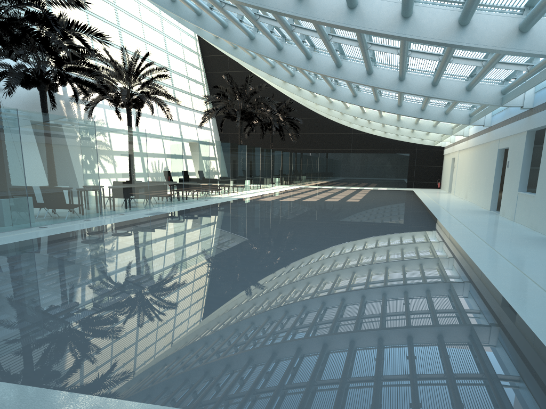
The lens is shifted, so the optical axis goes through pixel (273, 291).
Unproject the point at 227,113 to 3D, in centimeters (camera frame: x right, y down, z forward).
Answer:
(-273, -1075, 2816)

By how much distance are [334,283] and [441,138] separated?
91.1ft

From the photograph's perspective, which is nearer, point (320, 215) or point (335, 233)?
point (335, 233)

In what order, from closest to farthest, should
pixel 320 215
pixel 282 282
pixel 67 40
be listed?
1. pixel 282 282
2. pixel 67 40
3. pixel 320 215

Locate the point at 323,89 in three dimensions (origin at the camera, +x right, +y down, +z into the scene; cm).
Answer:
(219, -868, 1998)

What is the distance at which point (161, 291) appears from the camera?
5842 mm

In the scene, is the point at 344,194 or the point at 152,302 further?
the point at 344,194

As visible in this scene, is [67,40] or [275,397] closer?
[275,397]

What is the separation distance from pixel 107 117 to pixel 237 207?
38.5 feet

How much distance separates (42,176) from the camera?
36.8ft

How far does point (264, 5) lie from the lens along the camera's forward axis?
28.0 ft

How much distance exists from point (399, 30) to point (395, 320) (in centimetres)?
589

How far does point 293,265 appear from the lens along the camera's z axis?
749cm

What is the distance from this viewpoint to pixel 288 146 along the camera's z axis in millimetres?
39316

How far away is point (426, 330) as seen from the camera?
15.0 ft

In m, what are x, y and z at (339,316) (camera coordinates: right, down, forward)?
(0.71, 0.27, 4.95)

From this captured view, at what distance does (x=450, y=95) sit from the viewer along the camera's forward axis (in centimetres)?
1349

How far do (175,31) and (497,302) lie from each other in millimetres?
36351

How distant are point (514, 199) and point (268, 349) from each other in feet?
43.1

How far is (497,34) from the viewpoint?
775cm

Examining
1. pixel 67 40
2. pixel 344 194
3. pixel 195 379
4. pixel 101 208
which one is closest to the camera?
pixel 195 379

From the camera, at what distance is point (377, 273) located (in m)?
6.99

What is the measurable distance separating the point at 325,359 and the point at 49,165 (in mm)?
10278
